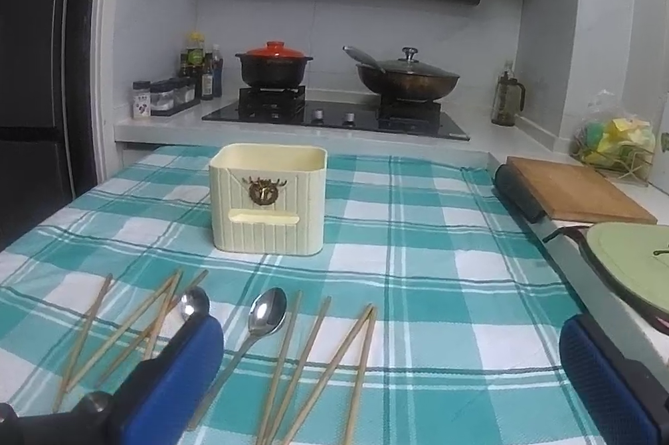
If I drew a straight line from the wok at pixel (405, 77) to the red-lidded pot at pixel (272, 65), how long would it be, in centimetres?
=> around 40.2 cm
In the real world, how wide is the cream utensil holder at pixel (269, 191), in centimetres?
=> around 15.7 cm
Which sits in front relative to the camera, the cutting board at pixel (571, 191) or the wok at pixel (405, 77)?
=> the cutting board
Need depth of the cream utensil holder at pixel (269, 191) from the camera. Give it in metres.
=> around 0.518 m
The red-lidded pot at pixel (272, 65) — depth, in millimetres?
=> around 1151 mm
